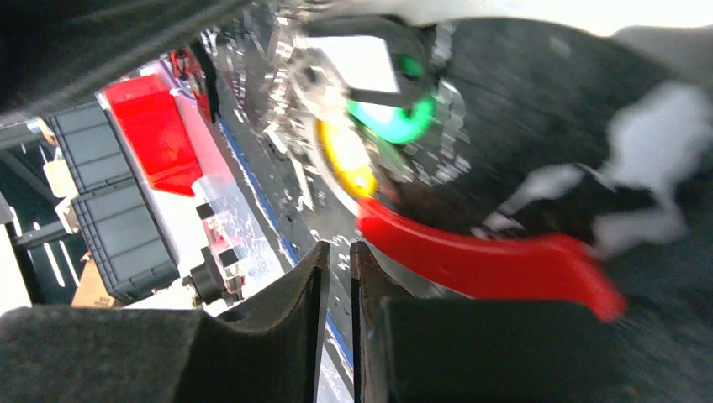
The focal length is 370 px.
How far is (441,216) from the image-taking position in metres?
0.106

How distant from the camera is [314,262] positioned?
0.117 meters

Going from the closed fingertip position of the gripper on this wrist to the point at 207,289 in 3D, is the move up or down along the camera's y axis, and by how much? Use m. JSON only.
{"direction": "down", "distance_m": 0.196}

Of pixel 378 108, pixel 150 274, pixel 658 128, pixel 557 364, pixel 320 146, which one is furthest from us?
pixel 150 274

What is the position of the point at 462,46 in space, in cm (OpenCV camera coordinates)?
(2.2, -3.3, 7.6)

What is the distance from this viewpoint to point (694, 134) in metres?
0.050

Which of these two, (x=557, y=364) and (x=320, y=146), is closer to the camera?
(x=557, y=364)

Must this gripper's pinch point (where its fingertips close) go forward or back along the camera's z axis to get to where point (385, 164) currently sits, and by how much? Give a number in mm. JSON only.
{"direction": "back", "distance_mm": 31}

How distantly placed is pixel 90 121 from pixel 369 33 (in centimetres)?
270.3

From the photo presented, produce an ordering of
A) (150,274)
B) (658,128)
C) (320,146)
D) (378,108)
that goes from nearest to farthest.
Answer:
(658,128), (378,108), (320,146), (150,274)

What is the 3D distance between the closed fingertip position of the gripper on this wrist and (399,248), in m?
0.042

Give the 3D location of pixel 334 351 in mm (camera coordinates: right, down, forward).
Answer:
(-18, 114, 283)

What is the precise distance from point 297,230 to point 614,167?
20.4cm

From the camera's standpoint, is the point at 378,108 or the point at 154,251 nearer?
the point at 378,108

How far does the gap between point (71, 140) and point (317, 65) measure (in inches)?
103.42

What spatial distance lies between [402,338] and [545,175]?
0.052 meters

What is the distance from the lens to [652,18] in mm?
49

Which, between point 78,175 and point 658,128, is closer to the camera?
point 658,128

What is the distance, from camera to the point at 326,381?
14.30 inches

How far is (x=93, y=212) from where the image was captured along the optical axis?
200.5 cm

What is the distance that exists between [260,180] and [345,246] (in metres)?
0.137

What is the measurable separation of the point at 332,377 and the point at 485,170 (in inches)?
12.07

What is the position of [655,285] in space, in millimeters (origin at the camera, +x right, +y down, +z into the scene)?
(52, 14, 63)

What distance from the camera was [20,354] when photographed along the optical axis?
0.101 ft

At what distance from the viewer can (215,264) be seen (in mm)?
923

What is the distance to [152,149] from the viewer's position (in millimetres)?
526

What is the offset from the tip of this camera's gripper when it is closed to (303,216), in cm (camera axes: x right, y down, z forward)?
(-2.4, -1.1, 7.0)
